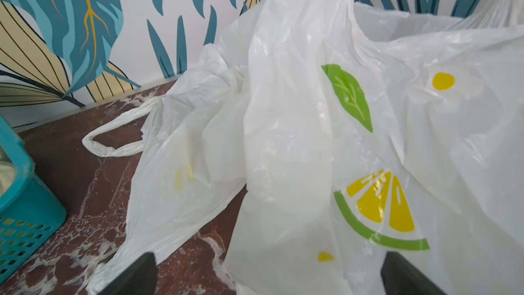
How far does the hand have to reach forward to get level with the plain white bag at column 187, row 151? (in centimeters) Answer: 9.6 centimeters
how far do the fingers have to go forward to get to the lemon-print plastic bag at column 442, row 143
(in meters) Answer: 0.069 meters
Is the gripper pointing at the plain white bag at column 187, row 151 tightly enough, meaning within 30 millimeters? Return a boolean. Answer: false
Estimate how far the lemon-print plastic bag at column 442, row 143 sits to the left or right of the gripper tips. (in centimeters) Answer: right 11.2 centimeters
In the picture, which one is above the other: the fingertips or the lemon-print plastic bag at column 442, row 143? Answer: the lemon-print plastic bag at column 442, row 143
